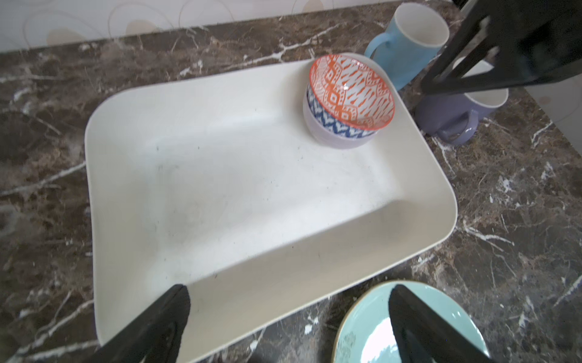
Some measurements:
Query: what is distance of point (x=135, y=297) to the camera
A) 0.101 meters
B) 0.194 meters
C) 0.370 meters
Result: B
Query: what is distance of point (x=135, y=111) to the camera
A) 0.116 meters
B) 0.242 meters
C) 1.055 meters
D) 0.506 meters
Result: B
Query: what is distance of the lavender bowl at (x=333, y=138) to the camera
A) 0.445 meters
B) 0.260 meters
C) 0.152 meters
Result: B
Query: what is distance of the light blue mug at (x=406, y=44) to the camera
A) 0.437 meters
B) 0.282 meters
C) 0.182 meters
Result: B
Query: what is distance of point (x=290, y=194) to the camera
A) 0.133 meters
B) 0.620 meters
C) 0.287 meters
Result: C
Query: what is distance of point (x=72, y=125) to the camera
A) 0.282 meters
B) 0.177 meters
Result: A
